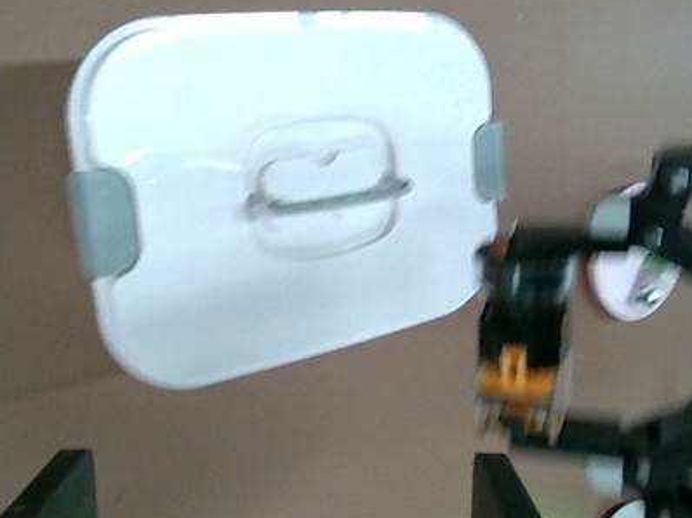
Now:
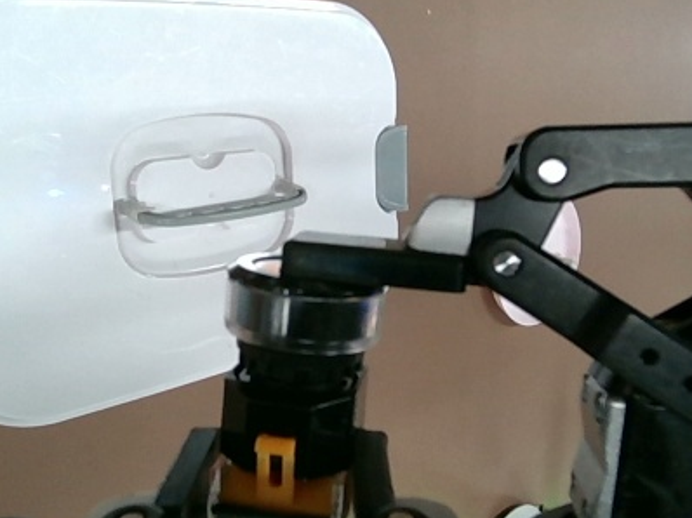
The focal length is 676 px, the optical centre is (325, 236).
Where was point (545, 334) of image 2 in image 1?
[648, 329]
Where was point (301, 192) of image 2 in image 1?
[406, 184]
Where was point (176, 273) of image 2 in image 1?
[299, 257]
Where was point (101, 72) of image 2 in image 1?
[235, 85]
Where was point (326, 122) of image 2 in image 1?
[425, 122]
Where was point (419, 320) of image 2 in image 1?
hidden
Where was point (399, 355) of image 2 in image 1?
hidden
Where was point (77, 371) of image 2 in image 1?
[219, 340]
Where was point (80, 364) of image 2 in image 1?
[222, 334]
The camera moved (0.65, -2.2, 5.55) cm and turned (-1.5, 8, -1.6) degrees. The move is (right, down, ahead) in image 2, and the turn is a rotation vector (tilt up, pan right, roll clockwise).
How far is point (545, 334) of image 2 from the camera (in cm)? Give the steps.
Match in image 1: (648, 329)
Lens distortion: small
With the camera's turn undone = (648, 329) rotated by (1.5, -8, 1.6) degrees = (536, 314)
Parallax in y = 314 - 334 = -20 px
Pixels from centre = 314 - 236 = 78 px
Depth = (focal length * move down - pixels from centre * move ahead) / parallax = (676 * (-2.2) - 78 * 5.55) / (-20) = (-1487.2 - 432.9) / (-20) = -1920.1 / (-20) = 96.0 cm
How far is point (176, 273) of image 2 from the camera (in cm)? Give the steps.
Match in image 1: (299, 257)
Lens distortion: small
With the camera's turn undone = (299, 257) rotated by (1.5, -8, 1.6) degrees = (203, 237)
Parallax in y = 237 - 273 = -36 px
Pixels from centre = 237 - 236 = 1 px
Depth = (focal length * move down - pixels from centre * move ahead) / parallax = (676 * (-2.2) - 1 * 5.55) / (-36) = (-1487.2 - 5.55) / (-36) = -1492.75 / (-36) = 41.5 cm
